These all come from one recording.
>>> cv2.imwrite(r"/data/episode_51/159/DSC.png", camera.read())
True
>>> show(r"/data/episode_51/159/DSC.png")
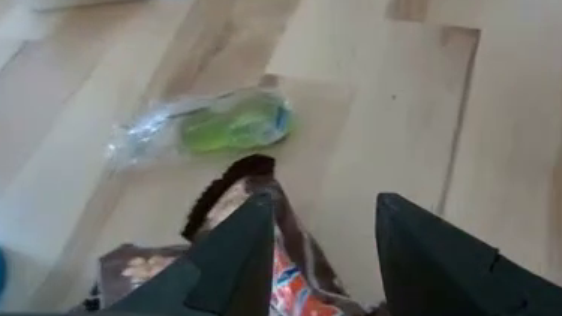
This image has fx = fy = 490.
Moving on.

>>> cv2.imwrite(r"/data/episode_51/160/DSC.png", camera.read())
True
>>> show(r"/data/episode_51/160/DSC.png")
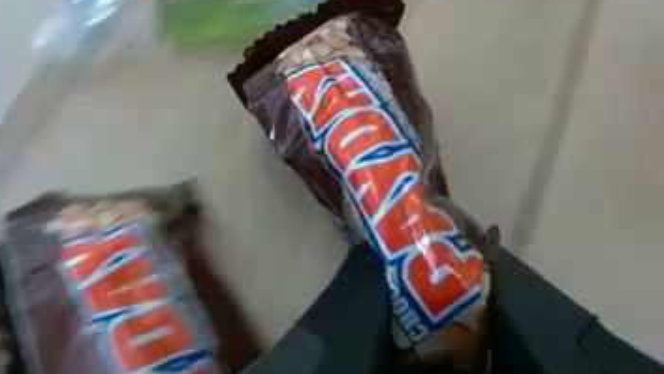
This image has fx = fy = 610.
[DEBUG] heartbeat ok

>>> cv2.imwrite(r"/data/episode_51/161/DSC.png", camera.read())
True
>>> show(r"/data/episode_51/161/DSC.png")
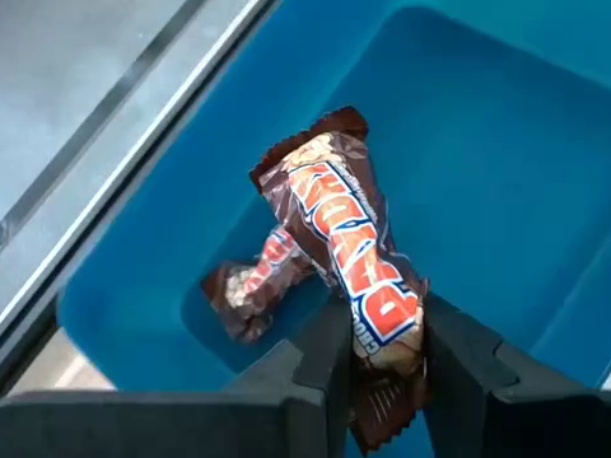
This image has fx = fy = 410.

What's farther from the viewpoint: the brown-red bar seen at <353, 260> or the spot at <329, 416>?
the brown-red bar seen at <353, 260>

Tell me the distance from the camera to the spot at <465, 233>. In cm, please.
20.1 cm

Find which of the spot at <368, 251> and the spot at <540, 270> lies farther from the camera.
the spot at <540, 270>

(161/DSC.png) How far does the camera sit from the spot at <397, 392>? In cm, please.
8.5 cm

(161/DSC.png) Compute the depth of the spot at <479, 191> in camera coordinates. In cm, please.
20.4 cm

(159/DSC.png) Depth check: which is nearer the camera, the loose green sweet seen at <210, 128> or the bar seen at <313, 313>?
the bar

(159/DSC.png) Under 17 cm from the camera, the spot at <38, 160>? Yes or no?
no

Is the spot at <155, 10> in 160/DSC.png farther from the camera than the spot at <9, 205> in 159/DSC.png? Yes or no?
no

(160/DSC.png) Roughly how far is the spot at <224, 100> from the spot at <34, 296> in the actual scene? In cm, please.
6.6 cm

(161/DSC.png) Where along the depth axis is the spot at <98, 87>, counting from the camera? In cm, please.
146.9 cm

